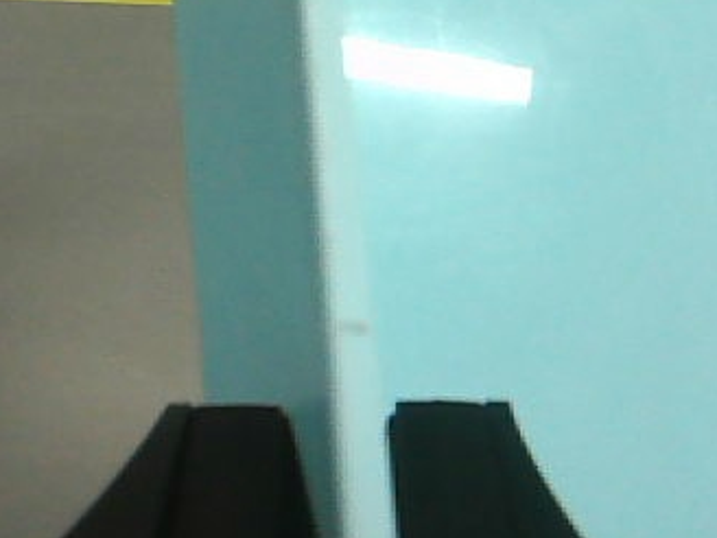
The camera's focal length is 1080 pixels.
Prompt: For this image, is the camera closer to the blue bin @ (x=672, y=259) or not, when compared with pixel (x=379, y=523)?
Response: nope

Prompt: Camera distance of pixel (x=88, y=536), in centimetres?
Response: about 8.9 cm

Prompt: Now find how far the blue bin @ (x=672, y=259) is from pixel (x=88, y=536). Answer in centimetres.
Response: about 15.3 cm

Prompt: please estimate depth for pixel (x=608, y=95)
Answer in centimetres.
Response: about 21.9 cm

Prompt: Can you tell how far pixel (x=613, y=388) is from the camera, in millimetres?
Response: about 202 mm

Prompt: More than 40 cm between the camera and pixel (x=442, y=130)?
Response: nope

